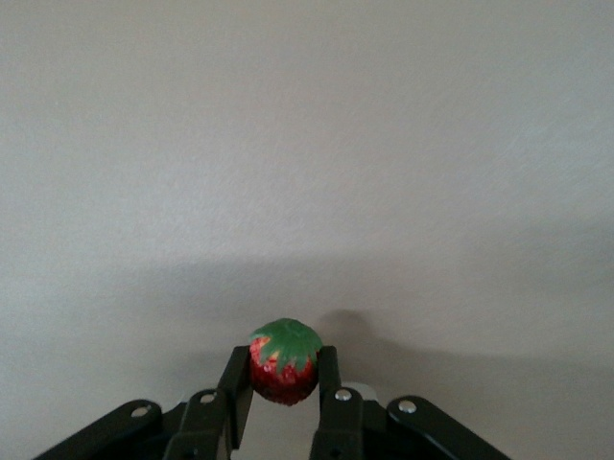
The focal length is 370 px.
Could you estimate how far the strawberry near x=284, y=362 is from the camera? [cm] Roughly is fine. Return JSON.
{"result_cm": 14}
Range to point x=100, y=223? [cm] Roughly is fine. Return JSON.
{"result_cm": 23}
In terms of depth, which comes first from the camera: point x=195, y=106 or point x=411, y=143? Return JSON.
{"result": "point x=411, y=143"}
